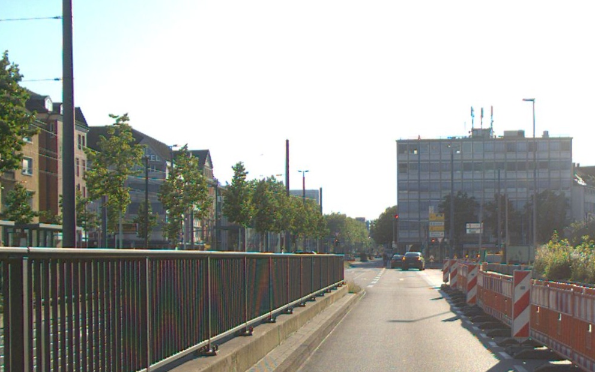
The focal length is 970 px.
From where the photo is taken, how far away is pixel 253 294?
1312 cm

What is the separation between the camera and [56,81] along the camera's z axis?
26660mm

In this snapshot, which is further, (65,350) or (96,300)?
(96,300)

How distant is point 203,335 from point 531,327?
283 inches

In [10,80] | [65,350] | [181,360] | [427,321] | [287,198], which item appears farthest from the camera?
[287,198]

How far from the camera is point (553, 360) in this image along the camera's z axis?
13713mm

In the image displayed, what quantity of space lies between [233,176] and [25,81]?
29.8 m

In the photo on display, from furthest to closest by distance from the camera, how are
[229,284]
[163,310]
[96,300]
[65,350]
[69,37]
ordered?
[69,37] → [229,284] → [163,310] → [96,300] → [65,350]

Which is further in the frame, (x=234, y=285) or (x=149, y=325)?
(x=234, y=285)

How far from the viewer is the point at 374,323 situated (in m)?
21.5

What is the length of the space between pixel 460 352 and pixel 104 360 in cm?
952

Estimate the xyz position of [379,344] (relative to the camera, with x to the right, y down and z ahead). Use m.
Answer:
(1.38, 2.56, 16.37)

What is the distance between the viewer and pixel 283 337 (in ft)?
47.7

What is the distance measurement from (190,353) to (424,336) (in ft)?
32.0

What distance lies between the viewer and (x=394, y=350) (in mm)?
15327

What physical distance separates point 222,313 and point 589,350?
4.44 metres

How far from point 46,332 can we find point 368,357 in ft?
30.1

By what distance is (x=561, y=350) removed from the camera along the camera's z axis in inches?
522

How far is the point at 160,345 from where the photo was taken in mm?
7892

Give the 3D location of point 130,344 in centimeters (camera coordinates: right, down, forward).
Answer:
(-118, 108, 703)

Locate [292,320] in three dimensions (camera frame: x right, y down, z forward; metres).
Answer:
(-0.08, 2.14, 16.22)

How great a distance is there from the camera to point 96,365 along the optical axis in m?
6.28

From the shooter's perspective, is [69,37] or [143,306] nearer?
[143,306]
